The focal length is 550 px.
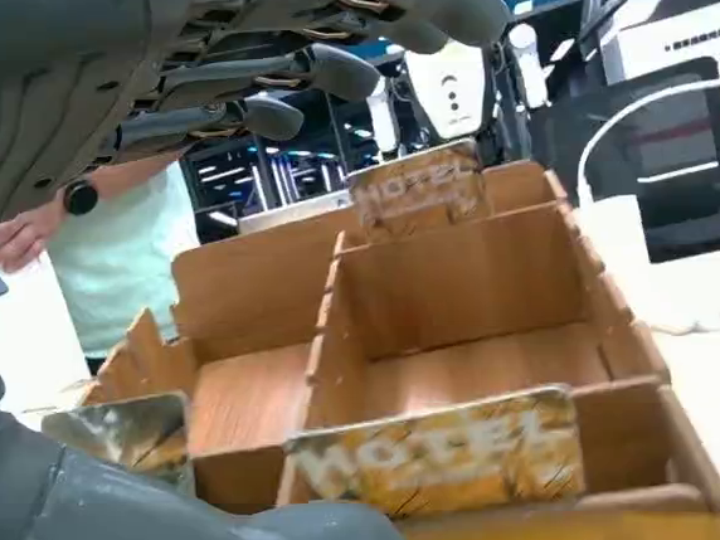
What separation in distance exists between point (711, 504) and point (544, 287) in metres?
0.12

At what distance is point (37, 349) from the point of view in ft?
2.18

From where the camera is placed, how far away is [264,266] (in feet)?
0.88

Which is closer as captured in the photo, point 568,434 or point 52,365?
point 568,434

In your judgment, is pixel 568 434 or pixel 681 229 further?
pixel 681 229

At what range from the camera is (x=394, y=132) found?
2210 millimetres

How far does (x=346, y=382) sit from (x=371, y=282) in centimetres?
4.8

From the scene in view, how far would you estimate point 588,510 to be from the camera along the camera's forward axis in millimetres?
109

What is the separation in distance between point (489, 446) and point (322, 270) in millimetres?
173

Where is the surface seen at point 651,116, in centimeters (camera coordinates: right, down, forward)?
(70.8, -37.3, 133.2)

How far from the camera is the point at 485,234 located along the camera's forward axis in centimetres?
22.1

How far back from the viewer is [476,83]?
2.02 m

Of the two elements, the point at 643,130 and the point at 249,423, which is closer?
the point at 249,423

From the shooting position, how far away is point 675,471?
125mm

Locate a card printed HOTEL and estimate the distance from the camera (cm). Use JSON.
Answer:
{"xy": [438, 461], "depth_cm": 10.4}

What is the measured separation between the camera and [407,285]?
0.23 metres

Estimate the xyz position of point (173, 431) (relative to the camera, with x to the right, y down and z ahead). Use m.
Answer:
(-0.055, 0.048, 0.160)

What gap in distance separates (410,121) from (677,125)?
3.691 feet
